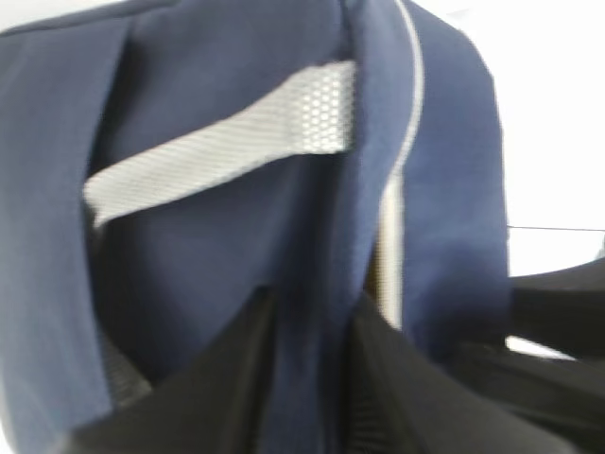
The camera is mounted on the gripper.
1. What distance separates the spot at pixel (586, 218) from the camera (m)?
It's roughly 0.702 m from the lens.
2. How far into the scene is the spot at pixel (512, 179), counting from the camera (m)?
Depth: 0.703 m.
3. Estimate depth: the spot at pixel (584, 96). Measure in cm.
The camera is 59.5 cm from the spot at pixel (584, 96).
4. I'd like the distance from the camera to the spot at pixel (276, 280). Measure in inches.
5.0 in, roughly.
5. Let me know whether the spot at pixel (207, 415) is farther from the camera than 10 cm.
no
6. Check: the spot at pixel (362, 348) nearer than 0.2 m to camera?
yes
